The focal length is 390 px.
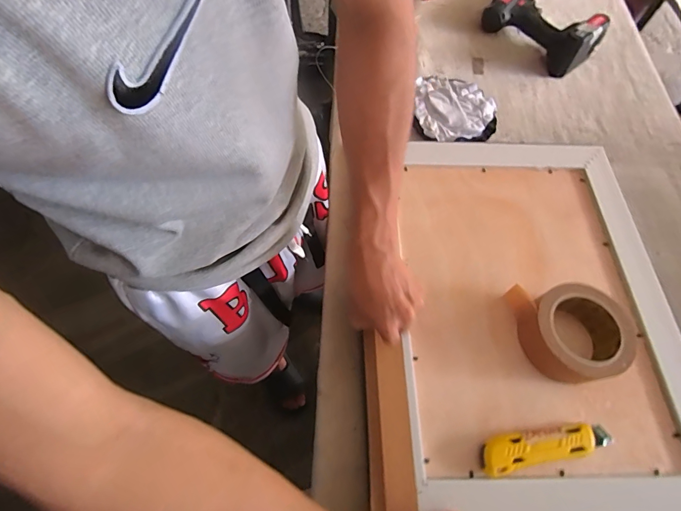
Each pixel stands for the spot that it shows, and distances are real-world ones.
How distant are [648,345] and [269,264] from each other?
1.557 feet

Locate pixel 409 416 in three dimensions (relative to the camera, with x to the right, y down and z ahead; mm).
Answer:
(76, 179, 431)

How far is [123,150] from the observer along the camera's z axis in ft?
0.695

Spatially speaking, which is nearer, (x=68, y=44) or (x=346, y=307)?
(x=68, y=44)

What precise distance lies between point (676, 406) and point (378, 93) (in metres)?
0.488

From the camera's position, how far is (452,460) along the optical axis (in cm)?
41.8

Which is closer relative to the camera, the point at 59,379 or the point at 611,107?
the point at 59,379

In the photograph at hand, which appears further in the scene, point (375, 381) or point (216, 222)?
point (375, 381)

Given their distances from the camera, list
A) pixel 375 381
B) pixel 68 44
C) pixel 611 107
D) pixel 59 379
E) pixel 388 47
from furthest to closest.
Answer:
pixel 611 107
pixel 375 381
pixel 388 47
pixel 59 379
pixel 68 44

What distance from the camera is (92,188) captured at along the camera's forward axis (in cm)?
26.8

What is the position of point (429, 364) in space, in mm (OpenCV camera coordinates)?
(105, 130, 466)

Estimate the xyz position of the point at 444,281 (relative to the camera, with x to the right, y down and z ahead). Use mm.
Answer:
(137, 35, 517)

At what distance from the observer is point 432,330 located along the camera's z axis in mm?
487

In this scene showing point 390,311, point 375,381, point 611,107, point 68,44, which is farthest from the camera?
point 611,107

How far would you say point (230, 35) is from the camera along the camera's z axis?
0.684ft

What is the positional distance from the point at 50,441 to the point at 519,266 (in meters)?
0.525

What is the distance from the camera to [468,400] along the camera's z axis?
0.446 m

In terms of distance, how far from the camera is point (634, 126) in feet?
2.304

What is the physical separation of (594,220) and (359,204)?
1.281 feet

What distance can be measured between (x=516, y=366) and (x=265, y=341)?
368mm

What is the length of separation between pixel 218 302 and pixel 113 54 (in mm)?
322

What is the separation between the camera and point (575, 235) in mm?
559

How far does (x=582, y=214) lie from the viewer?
22.66 inches
